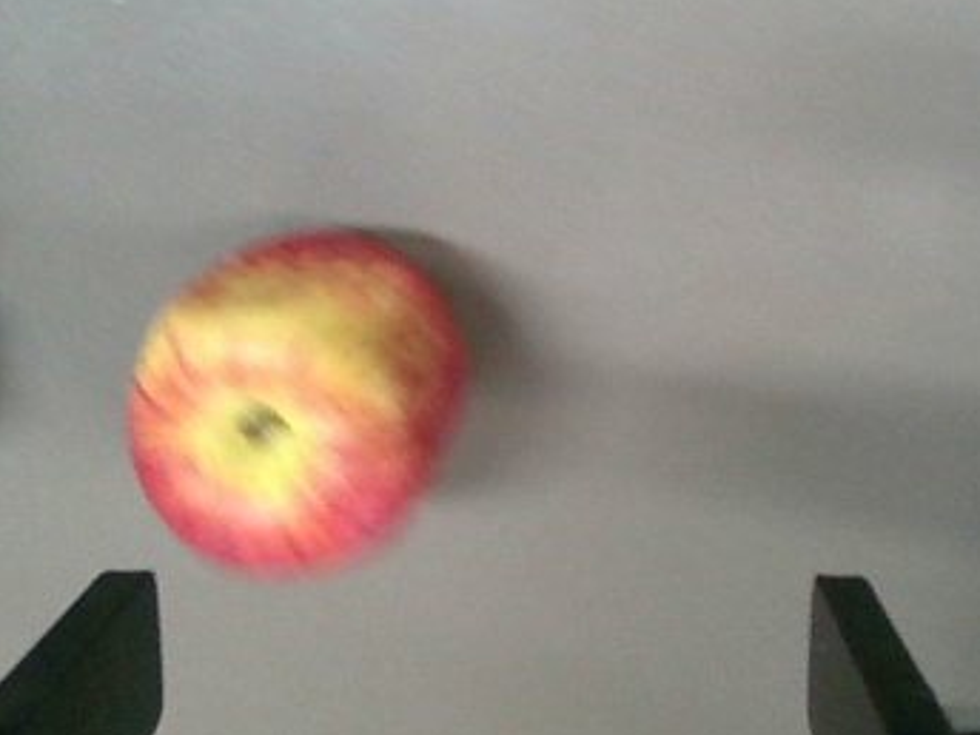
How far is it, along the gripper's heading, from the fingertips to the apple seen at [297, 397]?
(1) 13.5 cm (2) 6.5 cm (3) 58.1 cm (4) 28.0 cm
2
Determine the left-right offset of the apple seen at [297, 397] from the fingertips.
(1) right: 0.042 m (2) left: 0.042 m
2
